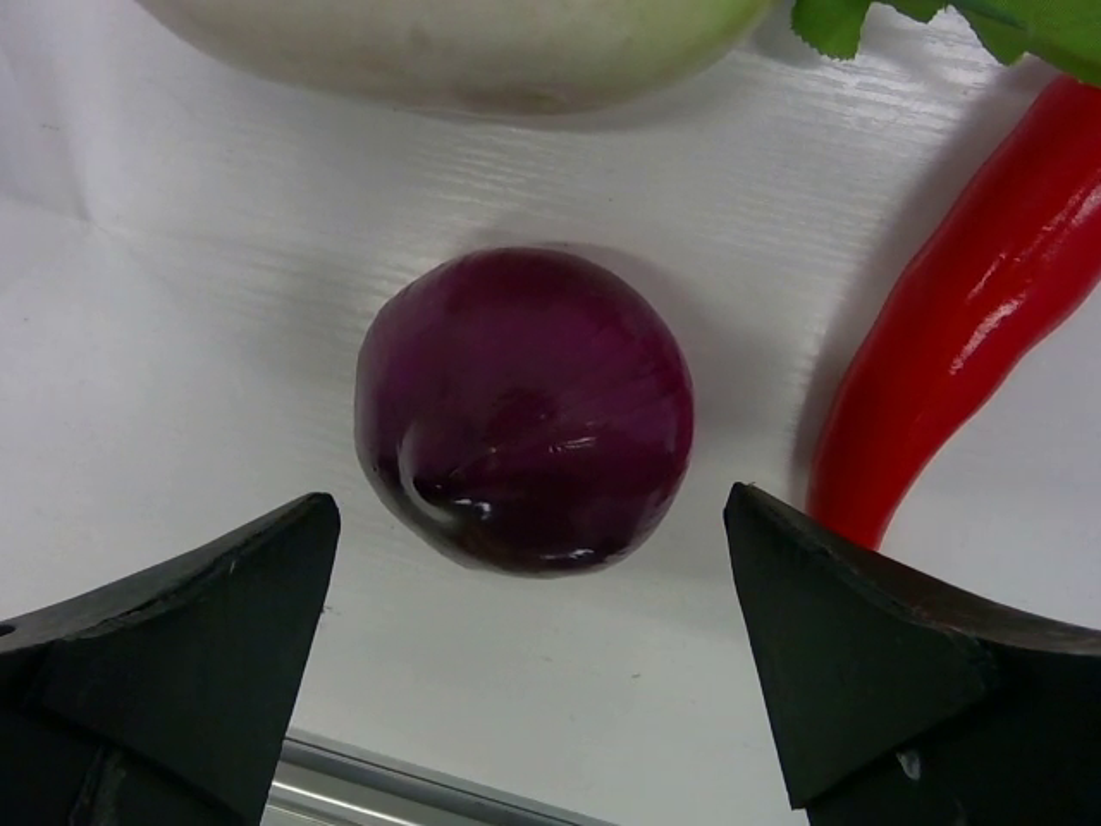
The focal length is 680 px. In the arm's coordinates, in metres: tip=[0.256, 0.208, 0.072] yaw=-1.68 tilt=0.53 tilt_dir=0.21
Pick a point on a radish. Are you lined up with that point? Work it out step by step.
Radish: pixel (463, 43)
Spot straight below the gripper: (530, 505)
Offset right in the image ≈ -0.008 m
Offset up in the image ≈ 0.089 m
Image right, in the arm's axes = (cos(yaw), sin(yaw)) = (cos(-1.68), sin(-1.68)) = (-0.109, -0.994)
Image up, in the arm's axes = (-sin(yaw), cos(yaw)) = (0.994, -0.109)
Move = offset right × image right + offset up × image up = -0.008 × (-0.109, -0.994) + 0.089 × (0.994, -0.109) = (0.089, -0.002) m
Goal = tip + move = (0.256, 0.208) + (0.089, -0.002) = (0.345, 0.206) m
Length of the move = √(0.089² + (-0.002)²) = 0.089 m
Lined up (within 0.02 m)? 0.089 ≥ 0.02, so no
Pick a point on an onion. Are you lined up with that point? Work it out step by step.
Onion: pixel (525, 410)
Spot straight below the gripper: (530, 505)
Offset right in the image ≈ 0.002 m
Offset up in the image ≈ 0.026 m
Image right, in the arm's axes = (cos(yaw), sin(yaw)) = (cos(-1.68), sin(-1.68)) = (-0.109, -0.994)
Image up, in the arm's axes = (-sin(yaw), cos(yaw)) = (0.994, -0.109)
Move = offset right × image right + offset up × image up = 0.002 × (-0.109, -0.994) + 0.026 × (0.994, -0.109) = (0.026, -0.005) m
Goal = tip + move = (0.256, 0.208) + (0.026, -0.005) = (0.282, 0.203) m
Length of the move = √(0.026² + (-0.005)²) = 0.026 m
Lined up (within 0.02 m)? 0.026 ≥ 0.02, so no
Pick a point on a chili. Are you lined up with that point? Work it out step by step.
Chili: pixel (953, 369)
Spot straight below the gripper: (530, 505)
Offset right in the image ≈ 0.087 m
Offset up in the image ≈ 0.029 m
Image right, in the arm's axes = (cos(yaw), sin(yaw)) = (cos(-1.68), sin(-1.68)) = (-0.109, -0.994)
Image up, in the arm's axes = (-sin(yaw), cos(yaw)) = (0.994, -0.109)
Move = offset right × image right + offset up × image up = 0.087 × (-0.109, -0.994) + 0.029 × (0.994, -0.109) = (0.019, -0.090) m
Goal = tip + move = (0.256, 0.208) + (0.019, -0.090) = (0.275, 0.118) m
Length of the move = √(0.019² + (-0.090)²) = 0.092 m
Lined up (within 0.02 m)? 0.092 ≥ 0.02, so no
